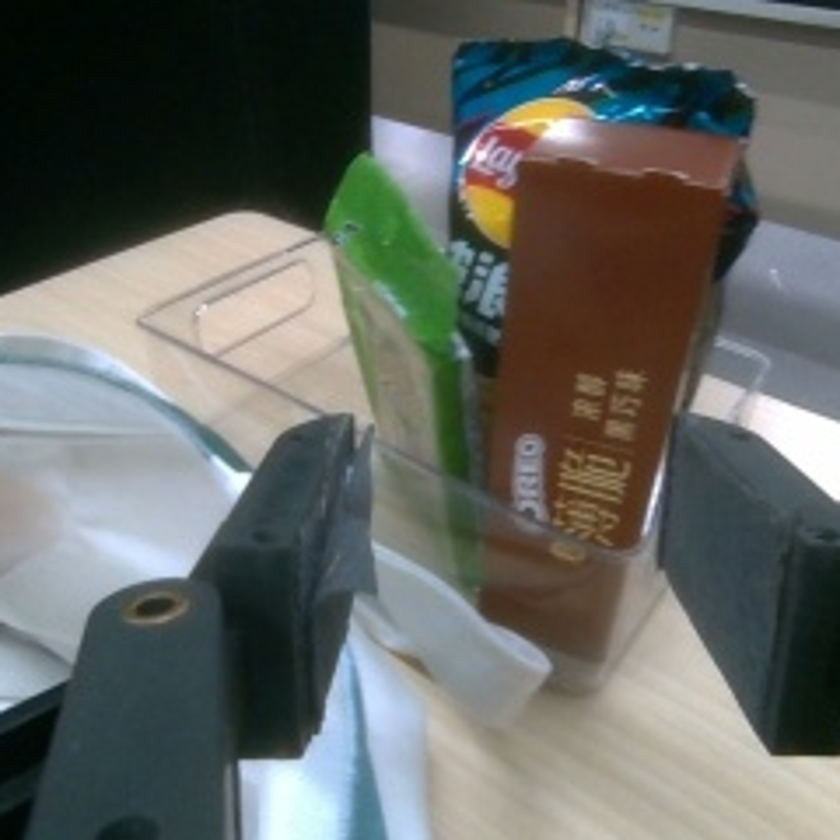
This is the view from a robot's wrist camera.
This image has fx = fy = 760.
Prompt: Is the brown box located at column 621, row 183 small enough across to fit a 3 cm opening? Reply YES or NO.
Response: NO

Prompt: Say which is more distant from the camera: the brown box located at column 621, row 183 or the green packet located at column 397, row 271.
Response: The green packet sits farther back.

